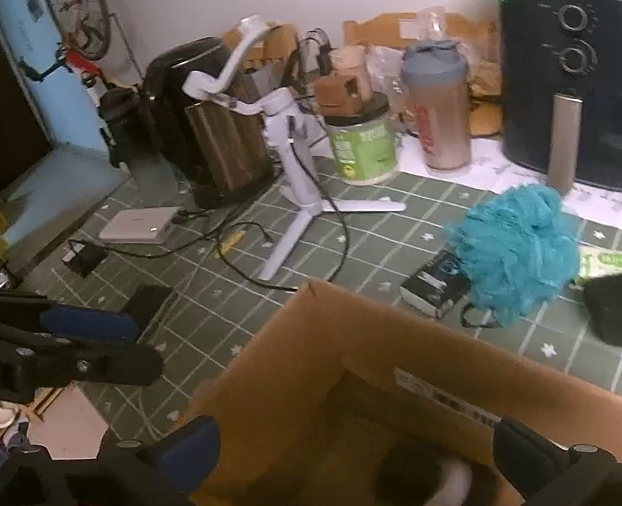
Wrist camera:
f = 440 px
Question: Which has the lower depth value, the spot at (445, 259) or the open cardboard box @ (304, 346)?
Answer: the open cardboard box @ (304, 346)

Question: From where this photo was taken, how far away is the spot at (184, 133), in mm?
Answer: 644 millimetres

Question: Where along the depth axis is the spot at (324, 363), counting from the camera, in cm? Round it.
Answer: 30 centimetres

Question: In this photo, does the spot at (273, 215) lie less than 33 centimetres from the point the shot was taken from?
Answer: no

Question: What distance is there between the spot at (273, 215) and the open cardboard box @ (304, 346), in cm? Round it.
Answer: 40 centimetres

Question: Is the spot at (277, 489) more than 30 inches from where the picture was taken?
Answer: no

